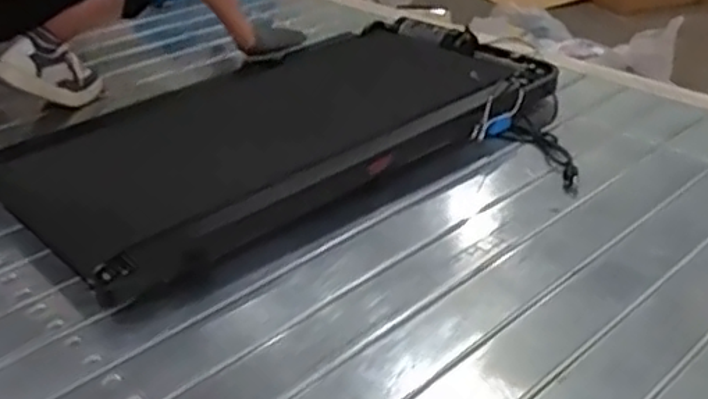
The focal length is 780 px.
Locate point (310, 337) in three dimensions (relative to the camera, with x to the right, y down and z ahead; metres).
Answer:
(-0.057, 0.183, 1.032)

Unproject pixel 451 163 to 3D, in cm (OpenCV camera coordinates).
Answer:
(18.3, -6.8, 146.5)

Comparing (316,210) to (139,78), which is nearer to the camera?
(316,210)

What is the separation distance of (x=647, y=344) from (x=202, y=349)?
582 millimetres

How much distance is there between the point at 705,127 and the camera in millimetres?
1641

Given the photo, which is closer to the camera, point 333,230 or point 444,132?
point 333,230

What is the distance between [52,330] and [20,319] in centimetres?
5.5

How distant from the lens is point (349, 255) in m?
1.22

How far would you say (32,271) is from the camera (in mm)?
1168

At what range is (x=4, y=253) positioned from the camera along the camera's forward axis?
48.46 inches

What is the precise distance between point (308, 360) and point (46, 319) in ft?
1.30

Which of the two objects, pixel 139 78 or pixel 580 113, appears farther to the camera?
pixel 139 78

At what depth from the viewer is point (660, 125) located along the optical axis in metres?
1.63

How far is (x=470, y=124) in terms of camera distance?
152.1 cm

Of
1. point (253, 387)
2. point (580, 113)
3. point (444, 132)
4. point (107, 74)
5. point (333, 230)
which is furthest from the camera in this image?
point (107, 74)

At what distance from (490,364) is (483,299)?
0.461 feet

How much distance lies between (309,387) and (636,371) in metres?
0.41

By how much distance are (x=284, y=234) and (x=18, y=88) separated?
29.50 inches

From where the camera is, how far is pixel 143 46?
2.00 metres

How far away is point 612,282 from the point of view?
44.73 inches

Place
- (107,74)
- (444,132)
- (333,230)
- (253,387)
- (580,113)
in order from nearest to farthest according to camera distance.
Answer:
(253,387) < (333,230) < (444,132) < (580,113) < (107,74)

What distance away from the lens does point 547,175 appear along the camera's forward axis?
4.634 feet

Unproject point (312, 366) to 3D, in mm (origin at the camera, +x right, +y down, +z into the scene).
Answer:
(-53, 212, 985)
